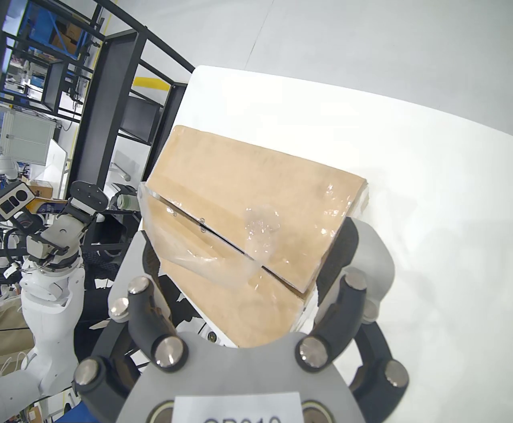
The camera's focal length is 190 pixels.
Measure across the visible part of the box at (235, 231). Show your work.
Real size ≈ 23.0 cm
Edge pixels: (197, 306), (277, 151)
Size in pixels = √((277 - 197)² + (306 - 151)²) = 174 px
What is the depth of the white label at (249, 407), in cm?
4.6
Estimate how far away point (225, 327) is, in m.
0.245
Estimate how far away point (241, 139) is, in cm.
45.4
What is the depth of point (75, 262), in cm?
35.9
